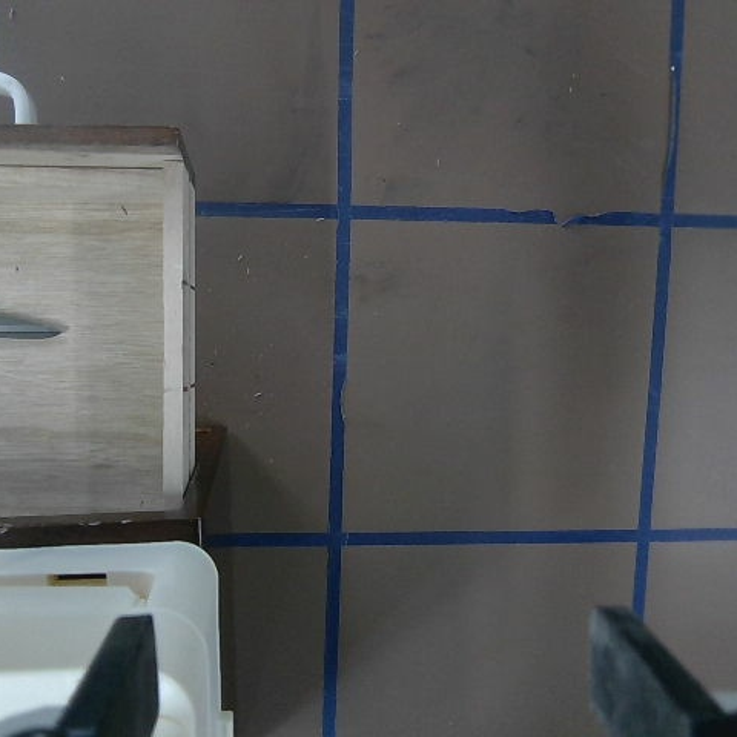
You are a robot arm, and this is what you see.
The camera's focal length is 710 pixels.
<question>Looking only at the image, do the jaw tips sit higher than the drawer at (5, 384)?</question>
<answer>No</answer>
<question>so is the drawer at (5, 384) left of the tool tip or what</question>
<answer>Yes</answer>
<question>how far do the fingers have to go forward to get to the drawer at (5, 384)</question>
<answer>0.218 metres</answer>
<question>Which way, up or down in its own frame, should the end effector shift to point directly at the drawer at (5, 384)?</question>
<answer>Up</answer>
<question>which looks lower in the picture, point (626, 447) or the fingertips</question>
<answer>The fingertips</answer>
